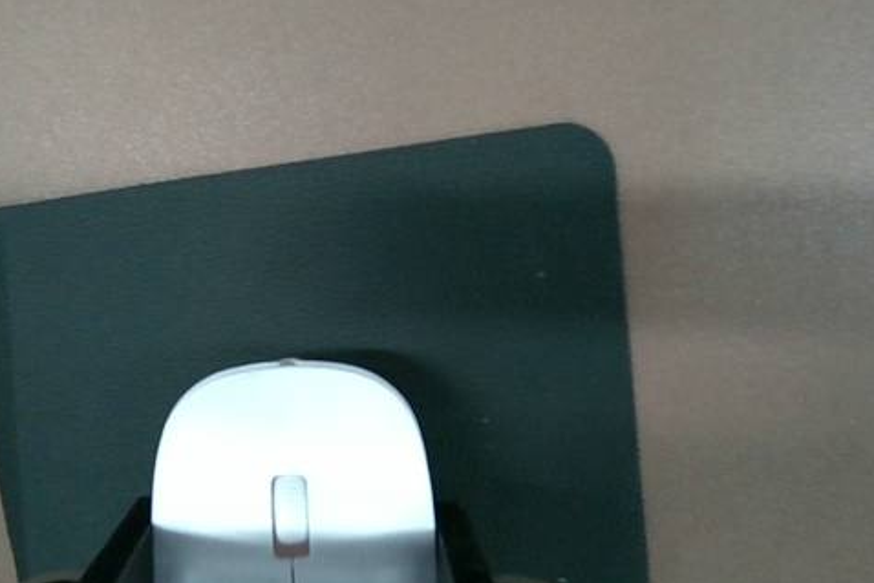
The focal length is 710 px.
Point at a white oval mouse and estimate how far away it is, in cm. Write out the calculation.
Position in the image: (295, 514)
Edge pixels: (154, 543), (434, 539)
Span in the image = √((434 - 154)² + (543 - 539)²) = 280 px
Physical span ≈ 5.3 cm
Distance from the camera = focal length × physical span / span in the image = 710 × 5.3 / 280 = 13.4 cm
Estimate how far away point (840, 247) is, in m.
0.15
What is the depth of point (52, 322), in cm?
17.9
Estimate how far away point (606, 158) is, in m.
0.15
